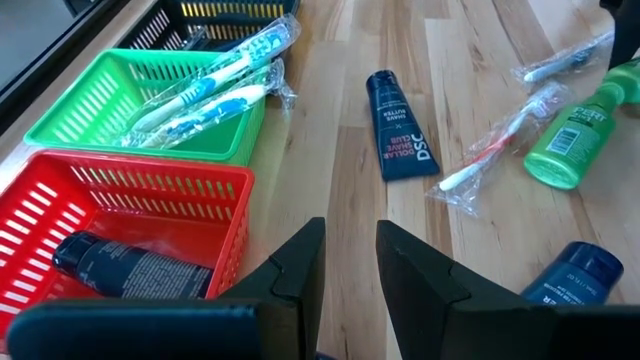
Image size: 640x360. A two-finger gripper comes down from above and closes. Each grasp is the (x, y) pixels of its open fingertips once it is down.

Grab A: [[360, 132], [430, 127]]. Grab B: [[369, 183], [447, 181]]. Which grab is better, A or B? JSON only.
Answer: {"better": "A", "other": "slips"}

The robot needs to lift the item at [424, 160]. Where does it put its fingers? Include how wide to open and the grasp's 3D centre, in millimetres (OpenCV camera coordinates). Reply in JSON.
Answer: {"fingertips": [[360, 130], [429, 125]], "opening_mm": 60, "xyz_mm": [63, -48, 279]}

